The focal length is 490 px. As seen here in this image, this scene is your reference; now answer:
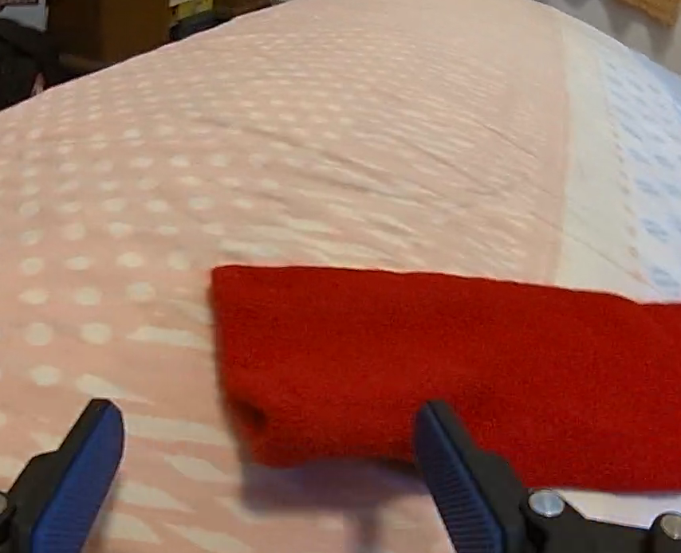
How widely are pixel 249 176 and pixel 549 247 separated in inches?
7.06

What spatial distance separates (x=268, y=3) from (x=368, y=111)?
2141 mm

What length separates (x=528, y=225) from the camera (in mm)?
286

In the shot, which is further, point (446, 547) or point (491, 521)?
point (446, 547)

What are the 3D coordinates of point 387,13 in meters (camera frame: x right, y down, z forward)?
(0.072, -0.339, 0.566)

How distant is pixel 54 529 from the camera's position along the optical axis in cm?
6.5

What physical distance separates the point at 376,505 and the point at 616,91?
70.7 centimetres

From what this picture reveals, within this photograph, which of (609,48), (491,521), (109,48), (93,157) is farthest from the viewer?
(109,48)

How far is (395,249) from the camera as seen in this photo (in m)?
0.233

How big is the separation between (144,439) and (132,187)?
130mm

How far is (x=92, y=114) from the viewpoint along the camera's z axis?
0.261m

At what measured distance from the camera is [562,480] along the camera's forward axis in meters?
0.165

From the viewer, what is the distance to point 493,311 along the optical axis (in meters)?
0.211

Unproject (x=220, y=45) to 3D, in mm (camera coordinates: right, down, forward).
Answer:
(-97, -198, 375)

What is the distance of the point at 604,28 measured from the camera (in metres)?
1.676

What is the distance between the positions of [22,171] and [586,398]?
0.293 m

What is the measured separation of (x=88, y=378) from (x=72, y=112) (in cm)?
19.9

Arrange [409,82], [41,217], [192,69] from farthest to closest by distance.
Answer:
[409,82], [192,69], [41,217]

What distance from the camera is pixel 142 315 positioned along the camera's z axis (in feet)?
0.547

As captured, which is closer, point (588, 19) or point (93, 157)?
point (93, 157)

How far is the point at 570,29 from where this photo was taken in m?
0.882

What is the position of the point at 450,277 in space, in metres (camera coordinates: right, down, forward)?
(0.049, 0.000, 0.216)

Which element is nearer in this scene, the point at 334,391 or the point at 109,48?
the point at 334,391
